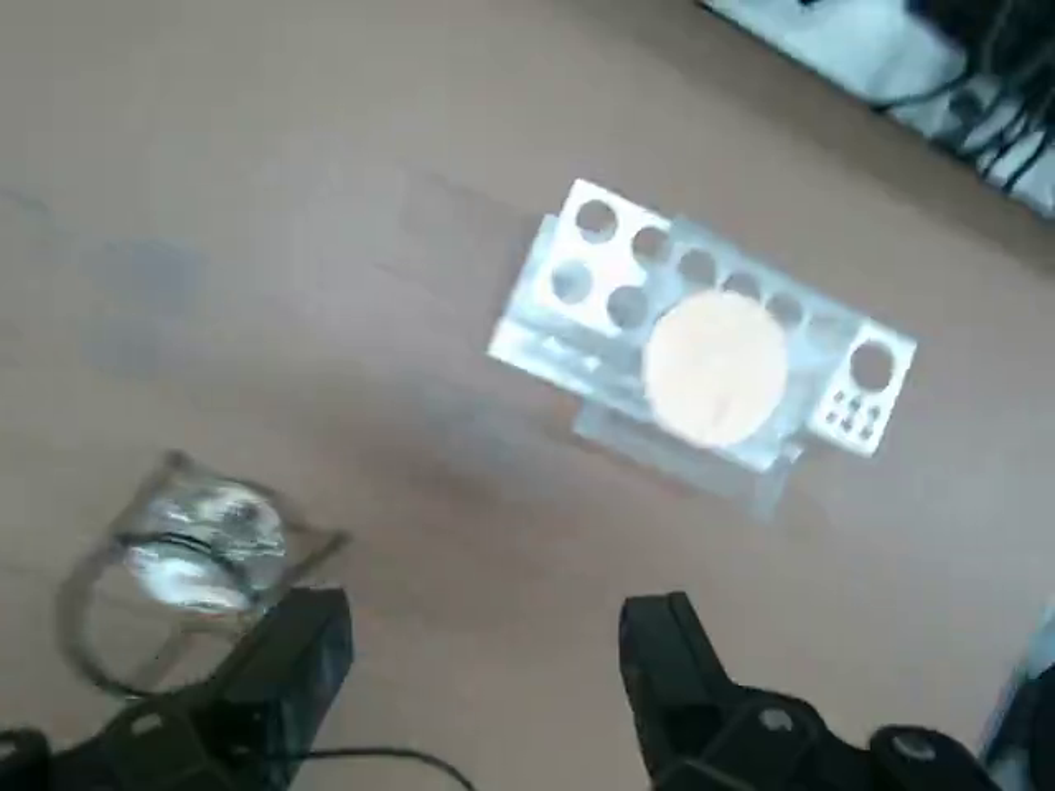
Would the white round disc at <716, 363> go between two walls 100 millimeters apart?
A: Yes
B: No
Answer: A
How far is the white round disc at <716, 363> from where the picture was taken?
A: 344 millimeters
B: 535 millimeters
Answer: A
